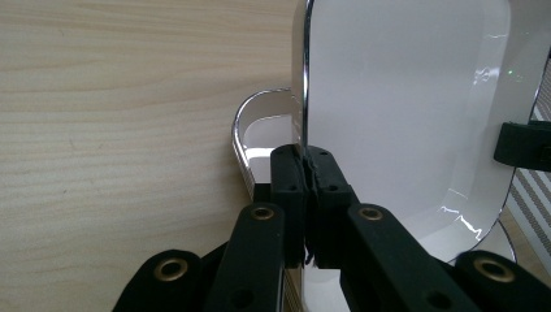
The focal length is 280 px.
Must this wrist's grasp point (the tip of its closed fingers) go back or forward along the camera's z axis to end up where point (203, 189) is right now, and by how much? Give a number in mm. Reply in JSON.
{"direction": "forward", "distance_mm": 39}

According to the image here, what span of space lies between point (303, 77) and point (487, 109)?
139 mm

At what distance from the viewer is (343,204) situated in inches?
3.01

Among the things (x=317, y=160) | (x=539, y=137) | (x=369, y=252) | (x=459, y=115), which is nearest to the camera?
(x=369, y=252)

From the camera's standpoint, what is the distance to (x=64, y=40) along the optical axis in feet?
0.538

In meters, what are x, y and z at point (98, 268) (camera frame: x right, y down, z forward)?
(-0.075, 0.048, 0.120)

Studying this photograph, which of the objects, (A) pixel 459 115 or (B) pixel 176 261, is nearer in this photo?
(B) pixel 176 261

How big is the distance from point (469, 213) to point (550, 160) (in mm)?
51

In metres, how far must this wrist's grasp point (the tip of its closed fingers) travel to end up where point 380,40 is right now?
0.066

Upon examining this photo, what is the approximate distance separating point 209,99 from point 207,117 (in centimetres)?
1.4

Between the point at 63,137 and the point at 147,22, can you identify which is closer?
the point at 63,137

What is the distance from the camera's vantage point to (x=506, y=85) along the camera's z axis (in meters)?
0.156

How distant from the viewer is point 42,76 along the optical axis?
0.150m

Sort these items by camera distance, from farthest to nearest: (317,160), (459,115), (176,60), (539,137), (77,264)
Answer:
(176,60), (459,115), (539,137), (77,264), (317,160)

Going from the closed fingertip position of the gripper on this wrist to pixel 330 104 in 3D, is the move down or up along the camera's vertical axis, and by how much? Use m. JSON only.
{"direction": "up", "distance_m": 0.029}

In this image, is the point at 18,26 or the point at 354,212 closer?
the point at 354,212

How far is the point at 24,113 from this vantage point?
13.8 cm

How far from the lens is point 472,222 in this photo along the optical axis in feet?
0.562

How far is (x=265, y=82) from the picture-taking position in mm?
203

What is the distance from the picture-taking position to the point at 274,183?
8.1 cm

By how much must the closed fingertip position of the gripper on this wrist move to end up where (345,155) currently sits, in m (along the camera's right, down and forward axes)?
(0.024, -0.007, 0.027)

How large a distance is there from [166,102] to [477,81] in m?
0.181

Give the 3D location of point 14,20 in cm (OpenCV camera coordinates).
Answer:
(-14.8, -7.7, 16.0)

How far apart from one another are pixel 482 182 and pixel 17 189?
24.5 cm

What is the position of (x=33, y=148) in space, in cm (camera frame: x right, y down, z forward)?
(-11.4, -0.3, 13.2)

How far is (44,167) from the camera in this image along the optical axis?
130 mm

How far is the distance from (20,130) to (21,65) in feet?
0.134
